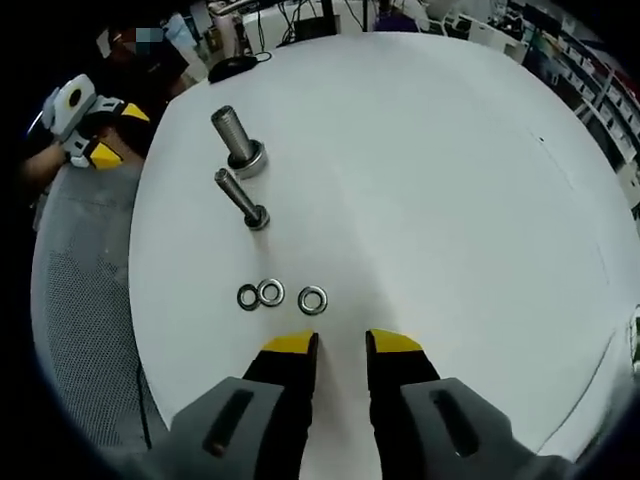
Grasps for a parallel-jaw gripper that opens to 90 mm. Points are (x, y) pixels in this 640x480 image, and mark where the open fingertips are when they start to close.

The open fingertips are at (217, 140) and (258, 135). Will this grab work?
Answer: Yes

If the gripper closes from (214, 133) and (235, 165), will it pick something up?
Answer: Yes

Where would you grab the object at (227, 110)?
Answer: [[221, 157], [252, 123]]

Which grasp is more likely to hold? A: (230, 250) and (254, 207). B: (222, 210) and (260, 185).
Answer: B

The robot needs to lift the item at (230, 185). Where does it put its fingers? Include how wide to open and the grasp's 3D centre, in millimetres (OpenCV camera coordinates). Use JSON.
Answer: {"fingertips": [[234, 230], [251, 173]], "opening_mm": 44, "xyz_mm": [-60, -26, 131]}

